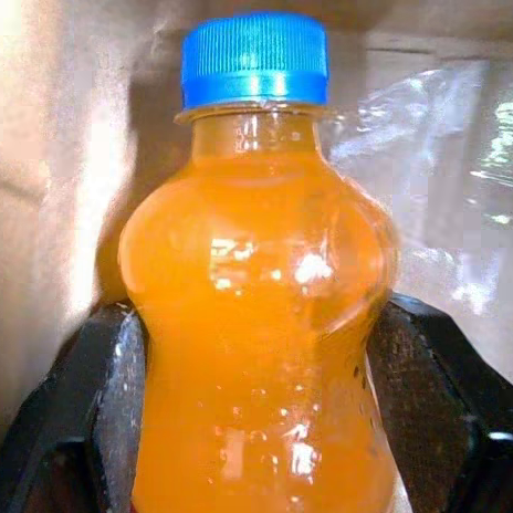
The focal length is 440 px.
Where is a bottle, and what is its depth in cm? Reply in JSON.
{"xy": [258, 260], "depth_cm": 7.6}
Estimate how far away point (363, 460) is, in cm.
8.9
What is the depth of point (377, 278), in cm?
8.1
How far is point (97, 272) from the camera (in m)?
0.098
